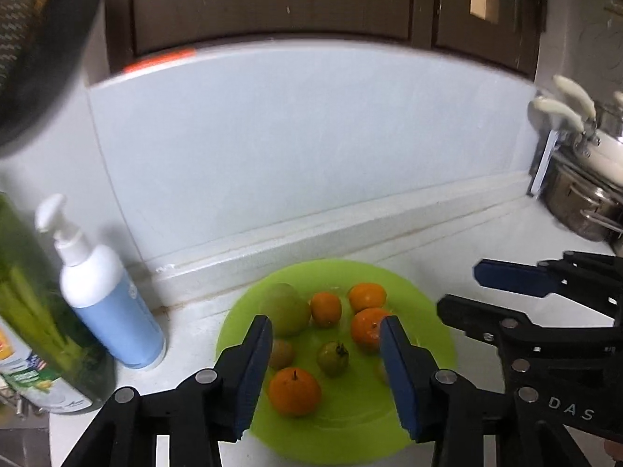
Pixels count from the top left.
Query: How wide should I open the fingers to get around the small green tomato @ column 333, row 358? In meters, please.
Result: 0.028 meters.
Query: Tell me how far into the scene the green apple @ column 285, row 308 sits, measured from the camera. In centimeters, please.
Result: 24.8 centimeters.
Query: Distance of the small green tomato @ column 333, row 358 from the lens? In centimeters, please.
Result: 23.1 centimeters.
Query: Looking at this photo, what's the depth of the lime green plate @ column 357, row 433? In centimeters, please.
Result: 19.2 centimeters.
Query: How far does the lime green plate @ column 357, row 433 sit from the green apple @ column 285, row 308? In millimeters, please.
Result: 124 millimeters.
